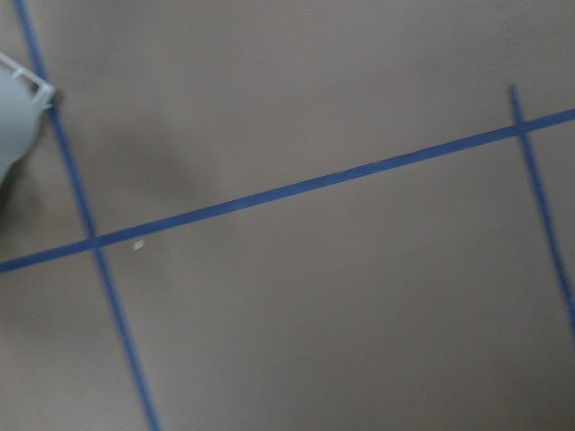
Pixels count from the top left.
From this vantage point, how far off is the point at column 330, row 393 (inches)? 15.2 in
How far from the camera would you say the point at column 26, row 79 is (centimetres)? 36.9 cm
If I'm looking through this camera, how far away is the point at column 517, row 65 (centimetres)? 37.1 cm
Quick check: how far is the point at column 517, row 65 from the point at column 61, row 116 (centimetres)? 41.0 cm
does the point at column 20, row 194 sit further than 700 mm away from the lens No
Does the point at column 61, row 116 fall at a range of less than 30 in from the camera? Yes
